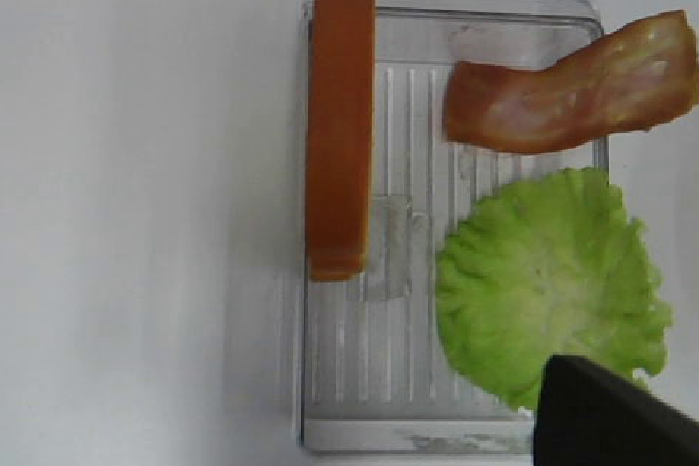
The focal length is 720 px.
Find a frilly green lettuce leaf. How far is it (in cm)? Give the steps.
Position in the image: (546, 272)
Edges: (437, 317), (652, 265)
Size in the image = sqrt((652 - 437)**2 + (317 - 265)**2) = 221 px
True size ~ 9.5 cm
Depth = focal length * true size / size in the image = 720 * 9.5 / 221 = 31.0 cm
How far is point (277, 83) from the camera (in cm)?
35.2
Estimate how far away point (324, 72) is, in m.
0.22
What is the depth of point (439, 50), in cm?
34.8
